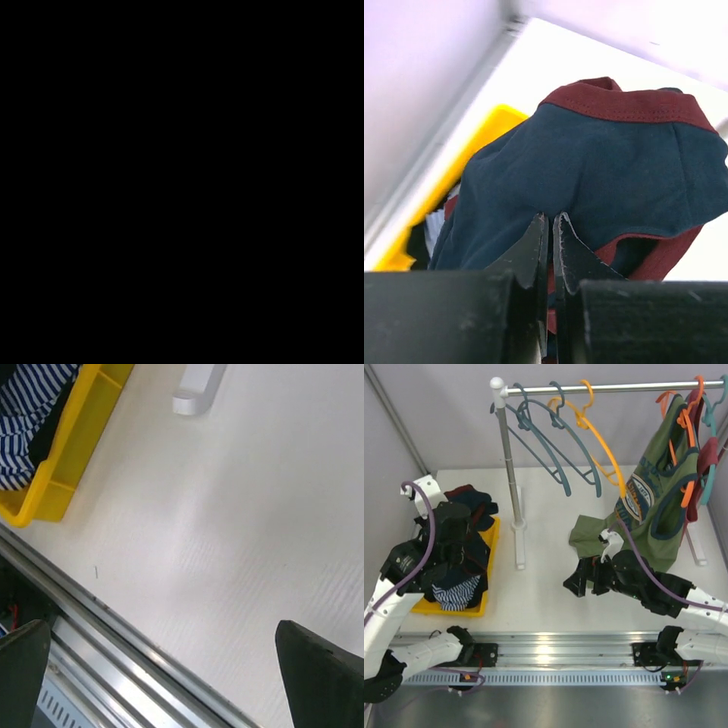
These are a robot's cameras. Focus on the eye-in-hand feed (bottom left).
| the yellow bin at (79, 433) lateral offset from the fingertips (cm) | left: 9.4 |
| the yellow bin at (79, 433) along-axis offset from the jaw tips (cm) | 30.0 |
